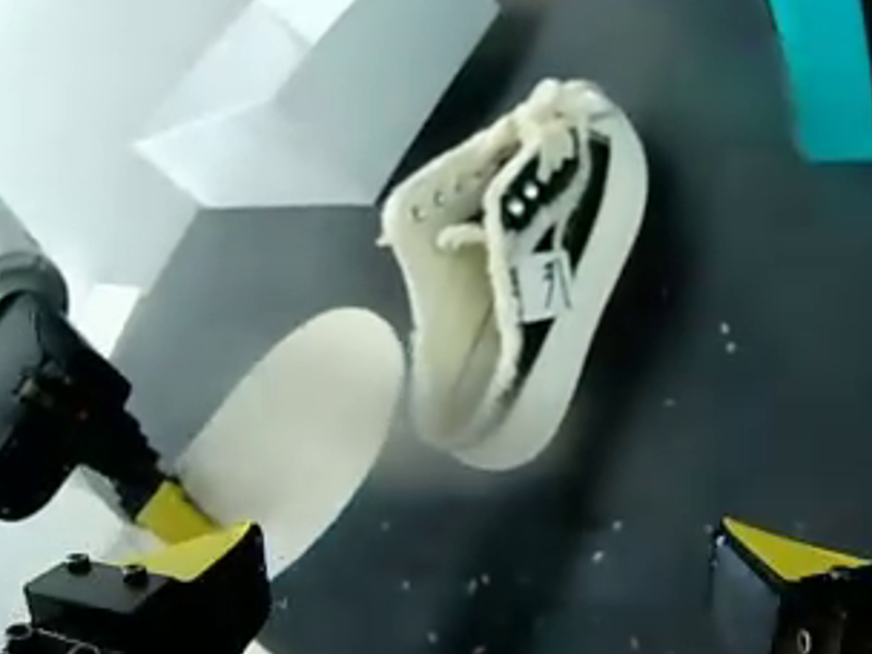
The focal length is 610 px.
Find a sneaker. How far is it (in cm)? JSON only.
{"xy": [506, 259], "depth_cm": 29.4}
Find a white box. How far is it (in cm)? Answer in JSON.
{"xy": [319, 58], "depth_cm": 46.4}
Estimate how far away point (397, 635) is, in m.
0.31
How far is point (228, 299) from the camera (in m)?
0.60
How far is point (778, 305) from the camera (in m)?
0.29
